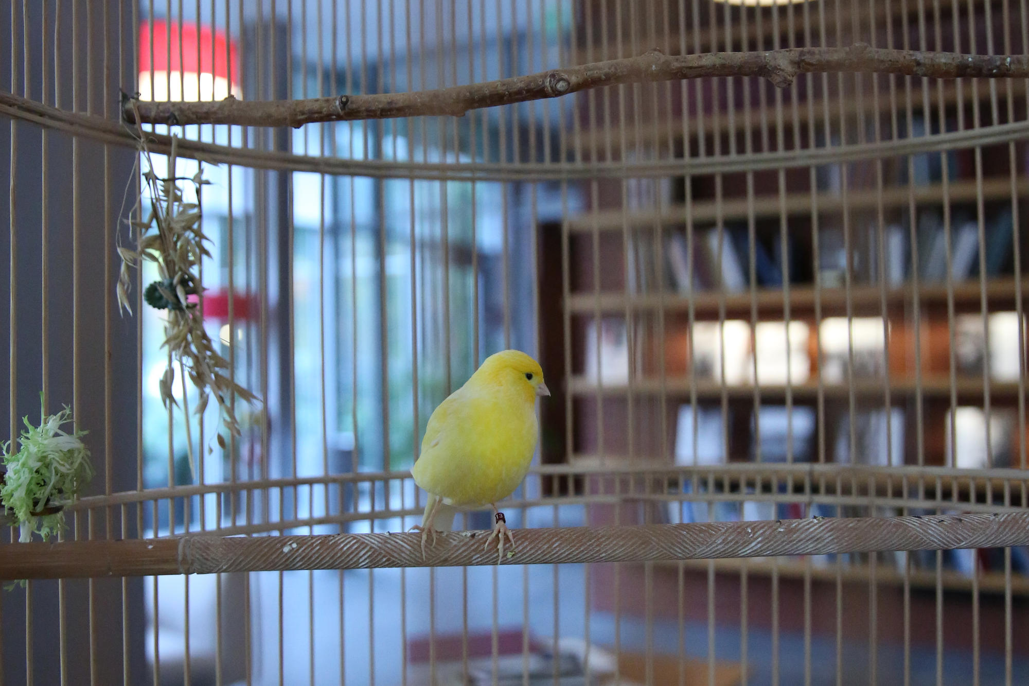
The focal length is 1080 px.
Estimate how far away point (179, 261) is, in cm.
61.9
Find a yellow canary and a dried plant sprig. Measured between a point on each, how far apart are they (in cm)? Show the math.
Yellow canary: at (480, 443), depth ≈ 58.2 cm
Dried plant sprig: at (176, 289), depth ≈ 61.5 cm
Gap in the image plane ≈ 19.4 cm
Depth gap = 61.5 − 58.2 = 3.3 cm
Distance = √(gap in the image plane² + depth gap²) = √(19.4² + 3.3²) = 19.7 cm
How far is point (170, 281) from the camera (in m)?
0.62
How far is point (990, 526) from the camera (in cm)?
56.9
